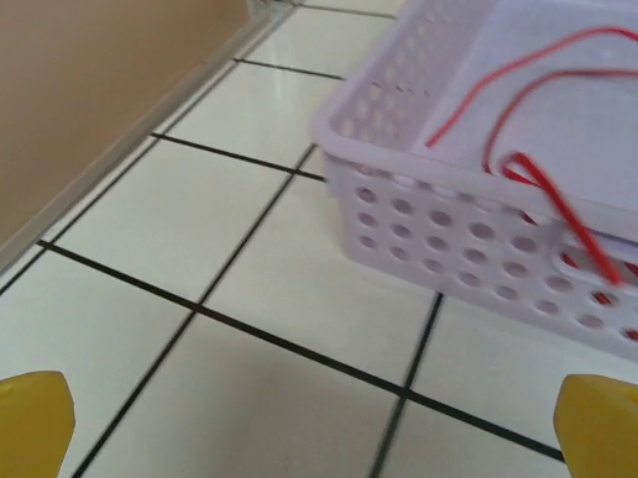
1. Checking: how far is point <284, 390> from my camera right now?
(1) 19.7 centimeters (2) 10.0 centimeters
1
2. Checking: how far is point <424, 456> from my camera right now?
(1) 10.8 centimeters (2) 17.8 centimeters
2
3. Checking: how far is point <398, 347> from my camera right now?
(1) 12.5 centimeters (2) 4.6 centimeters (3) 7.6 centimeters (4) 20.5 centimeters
4
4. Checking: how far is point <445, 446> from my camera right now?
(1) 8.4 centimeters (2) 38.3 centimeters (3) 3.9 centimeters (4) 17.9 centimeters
4
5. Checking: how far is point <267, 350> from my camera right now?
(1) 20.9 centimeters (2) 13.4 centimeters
1
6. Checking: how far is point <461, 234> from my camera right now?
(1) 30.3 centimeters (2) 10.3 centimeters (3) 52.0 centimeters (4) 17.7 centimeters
4
